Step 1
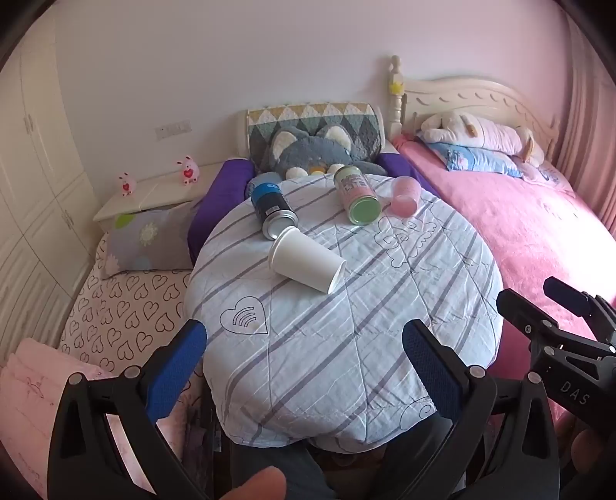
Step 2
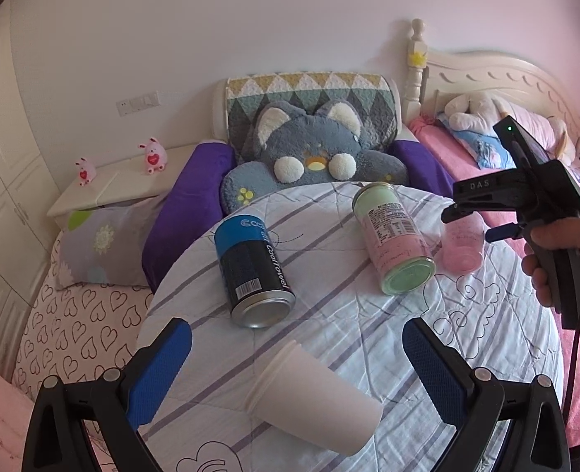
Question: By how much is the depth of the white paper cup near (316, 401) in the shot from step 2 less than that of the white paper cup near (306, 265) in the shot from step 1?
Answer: 15.9 cm

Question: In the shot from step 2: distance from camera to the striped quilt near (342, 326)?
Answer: approx. 24.4 cm

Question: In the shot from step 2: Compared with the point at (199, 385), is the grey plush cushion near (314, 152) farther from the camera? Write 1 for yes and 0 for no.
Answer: 1

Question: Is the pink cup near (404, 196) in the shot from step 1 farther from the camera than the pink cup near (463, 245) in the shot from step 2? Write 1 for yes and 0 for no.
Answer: 1

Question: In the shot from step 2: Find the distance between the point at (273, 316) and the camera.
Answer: approx. 23.4 cm

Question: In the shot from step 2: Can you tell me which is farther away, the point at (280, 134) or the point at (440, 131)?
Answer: the point at (440, 131)

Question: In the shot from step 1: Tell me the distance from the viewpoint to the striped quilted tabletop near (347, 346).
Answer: approx. 26.7 cm

